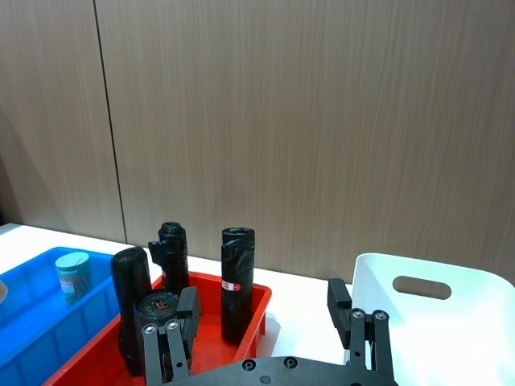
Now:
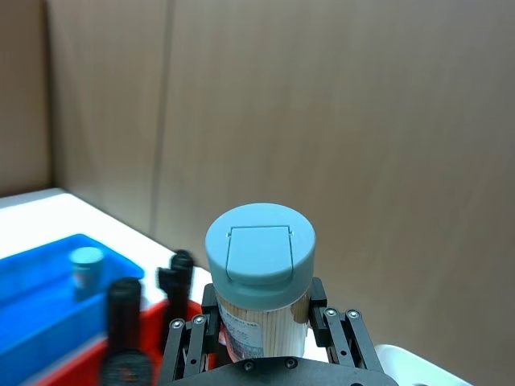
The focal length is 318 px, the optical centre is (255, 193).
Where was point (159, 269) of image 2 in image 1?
[149, 244]
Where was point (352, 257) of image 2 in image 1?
[316, 200]
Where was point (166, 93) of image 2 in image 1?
[112, 97]
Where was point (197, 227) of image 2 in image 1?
[170, 218]
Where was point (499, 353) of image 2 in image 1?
[446, 241]
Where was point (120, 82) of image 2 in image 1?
[60, 97]
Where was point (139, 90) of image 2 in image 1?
[83, 100]
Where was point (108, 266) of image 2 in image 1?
[95, 267]
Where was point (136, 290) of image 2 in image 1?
[140, 254]
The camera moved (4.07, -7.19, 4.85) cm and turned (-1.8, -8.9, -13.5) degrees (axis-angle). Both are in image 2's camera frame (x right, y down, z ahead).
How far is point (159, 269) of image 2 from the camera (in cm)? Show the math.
Same point in image 1: (149, 244)
Lens distortion: small
Corrected for the turn = (149, 244) rotated by (1.8, 8.9, 13.5) degrees = (194, 213)
Parallax in y = 213 − 269 = -56 px
Pixels from centre = 213 − 193 = 20 px
Depth = (focal length × move down − pixels from centre × move ahead) / parallax = (318 × (-7.19) − 20 × 4.85) / (-56) = (-2286.42 − 97) / (-56) = -2383.42 / (-56) = 42.6 cm
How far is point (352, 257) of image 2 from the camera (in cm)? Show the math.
Same point in image 1: (316, 200)
Lens distortion: small
Corrected for the turn = (316, 200) rotated by (1.8, 8.9, 13.5) degrees = (366, 211)
Parallax in y = 211 − 257 = -46 px
Pixels from centre = 211 − 193 = 18 px
Depth = (focal length × move down − pixels from centre × move ahead) / parallax = (318 × (-7.19) − 18 × 4.85) / (-46) = (-2286.42 − 87.3) / (-46) = -2373.72 / (-46) = 51.6 cm
